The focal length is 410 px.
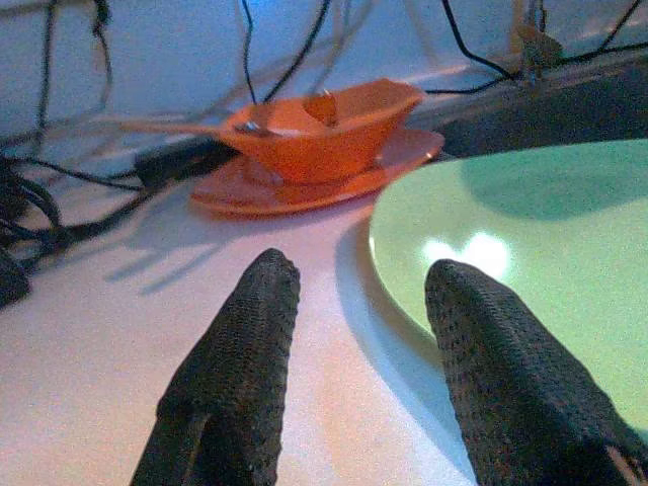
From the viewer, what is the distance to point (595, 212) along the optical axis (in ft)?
0.76

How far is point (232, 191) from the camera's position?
35.4 centimetres

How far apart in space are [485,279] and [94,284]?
289 mm

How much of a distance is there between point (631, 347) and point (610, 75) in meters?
0.51

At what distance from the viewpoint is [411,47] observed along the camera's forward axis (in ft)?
1.77

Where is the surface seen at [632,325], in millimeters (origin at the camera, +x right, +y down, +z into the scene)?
(119, 32, 161)

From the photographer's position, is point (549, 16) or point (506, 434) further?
point (549, 16)

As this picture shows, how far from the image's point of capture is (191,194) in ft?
1.16

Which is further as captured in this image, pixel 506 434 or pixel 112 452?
pixel 112 452

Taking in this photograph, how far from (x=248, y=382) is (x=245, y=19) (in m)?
0.51

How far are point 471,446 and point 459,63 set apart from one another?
584 millimetres

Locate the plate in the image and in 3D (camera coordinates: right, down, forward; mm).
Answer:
(537, 233), at (114, -6, 224)

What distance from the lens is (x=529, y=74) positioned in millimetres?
555

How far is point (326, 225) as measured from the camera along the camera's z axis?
291 millimetres

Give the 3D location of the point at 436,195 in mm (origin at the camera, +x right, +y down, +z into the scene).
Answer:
(72, -32, 273)

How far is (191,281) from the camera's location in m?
0.26

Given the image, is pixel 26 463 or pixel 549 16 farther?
pixel 549 16

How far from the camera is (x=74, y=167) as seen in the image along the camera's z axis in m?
0.50
